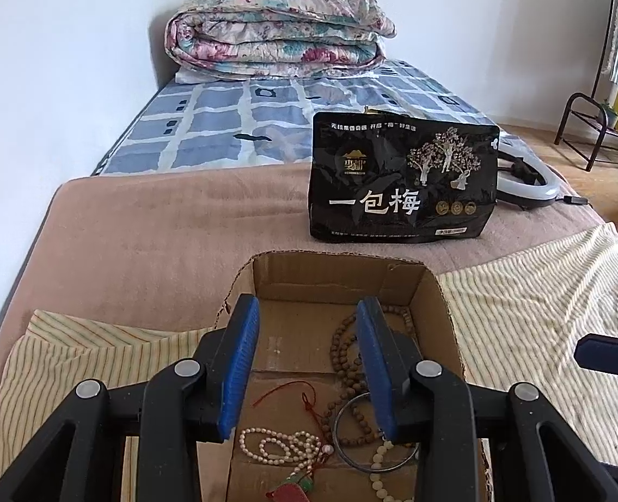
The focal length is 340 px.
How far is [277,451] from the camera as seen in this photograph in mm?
221

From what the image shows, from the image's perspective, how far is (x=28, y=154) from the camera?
0.34m

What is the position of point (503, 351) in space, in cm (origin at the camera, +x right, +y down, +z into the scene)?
(19.6, 10.6, 28.9)

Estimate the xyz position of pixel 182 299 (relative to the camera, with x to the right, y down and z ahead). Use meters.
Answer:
(-0.128, 0.051, 0.325)

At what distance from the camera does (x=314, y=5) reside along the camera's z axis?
80.4 cm

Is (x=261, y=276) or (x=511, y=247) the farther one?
(x=511, y=247)

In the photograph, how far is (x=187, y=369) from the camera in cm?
8.0

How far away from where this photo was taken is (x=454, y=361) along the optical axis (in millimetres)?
225

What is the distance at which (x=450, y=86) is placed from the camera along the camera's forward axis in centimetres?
154.0

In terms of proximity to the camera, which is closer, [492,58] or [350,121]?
[350,121]

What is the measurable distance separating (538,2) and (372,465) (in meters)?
2.20

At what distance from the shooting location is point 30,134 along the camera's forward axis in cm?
33.4

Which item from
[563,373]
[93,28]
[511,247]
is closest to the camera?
[563,373]

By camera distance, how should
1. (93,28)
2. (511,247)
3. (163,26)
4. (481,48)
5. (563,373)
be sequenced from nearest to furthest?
(563,373), (511,247), (93,28), (163,26), (481,48)

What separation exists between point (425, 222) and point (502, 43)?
1.73 metres

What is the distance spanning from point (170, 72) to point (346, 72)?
63.8cm

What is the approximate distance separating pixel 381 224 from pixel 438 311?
0.501ft

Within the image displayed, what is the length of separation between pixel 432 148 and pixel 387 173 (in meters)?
0.06

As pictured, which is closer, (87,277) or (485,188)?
(87,277)

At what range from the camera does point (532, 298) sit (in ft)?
1.10

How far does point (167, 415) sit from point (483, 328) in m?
0.33

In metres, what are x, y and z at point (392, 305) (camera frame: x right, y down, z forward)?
(0.082, 0.054, 0.321)

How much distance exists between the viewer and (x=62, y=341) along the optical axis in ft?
0.85
